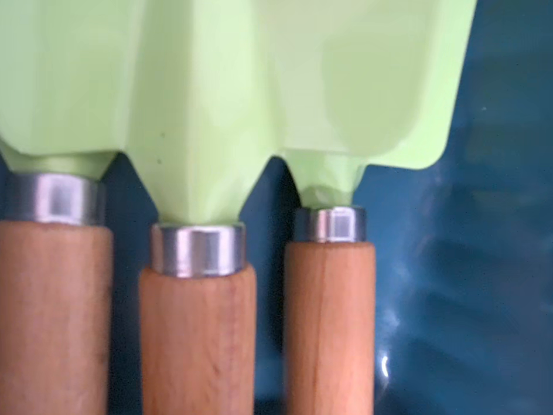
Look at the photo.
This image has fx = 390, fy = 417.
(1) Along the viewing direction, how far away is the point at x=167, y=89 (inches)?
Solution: 2.5 in
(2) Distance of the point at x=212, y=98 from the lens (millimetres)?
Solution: 64 mm
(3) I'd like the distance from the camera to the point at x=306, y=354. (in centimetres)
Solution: 9.3 cm
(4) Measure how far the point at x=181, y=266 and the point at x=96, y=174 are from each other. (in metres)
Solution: 0.023 m
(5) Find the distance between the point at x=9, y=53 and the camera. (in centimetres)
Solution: 5.7 cm
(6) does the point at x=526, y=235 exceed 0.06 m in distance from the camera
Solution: yes
